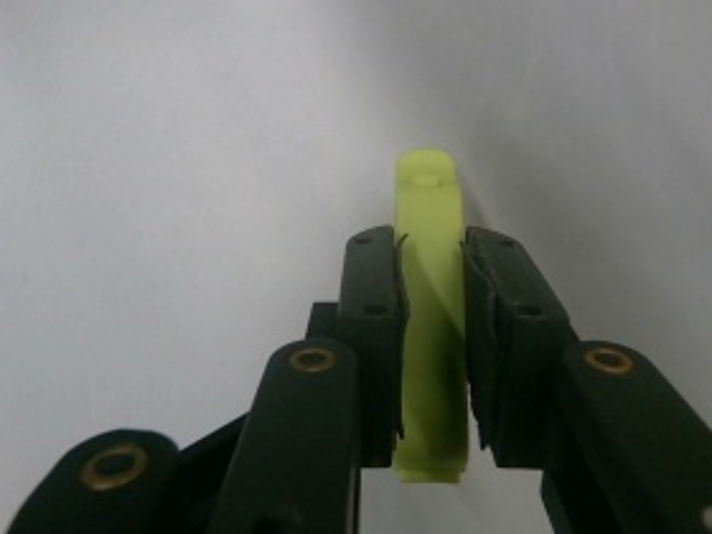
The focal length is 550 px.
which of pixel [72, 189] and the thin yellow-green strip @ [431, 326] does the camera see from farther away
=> Probably pixel [72, 189].
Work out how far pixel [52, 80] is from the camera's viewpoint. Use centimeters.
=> Close to 16.0 centimeters.
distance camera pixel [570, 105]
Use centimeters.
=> Roughly 14.4 centimeters.
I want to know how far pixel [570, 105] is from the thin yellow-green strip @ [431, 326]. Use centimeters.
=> My estimate is 8.6 centimeters.
